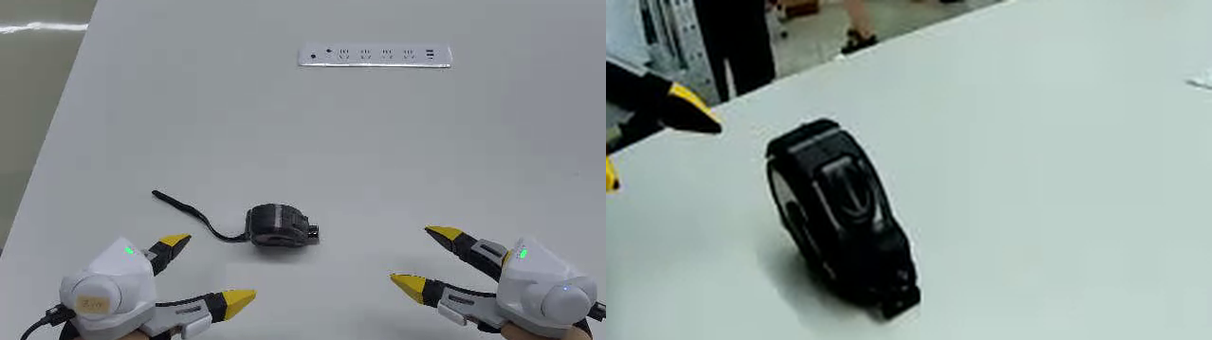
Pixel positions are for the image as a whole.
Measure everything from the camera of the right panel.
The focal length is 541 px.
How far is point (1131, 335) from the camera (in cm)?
22.5
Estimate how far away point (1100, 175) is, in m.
0.354
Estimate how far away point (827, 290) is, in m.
0.285
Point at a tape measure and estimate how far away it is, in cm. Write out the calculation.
Position in the image: (840, 208)
Opposite edges: (797, 127), (882, 313)
Size in pixels = √((882 − 797)² + (313 − 127)²) = 205 px
Physical size ≈ 10.6 cm
Depth = focal length × physical size / size in pixels = 541 × 10.6 / 205 = 28.0 cm
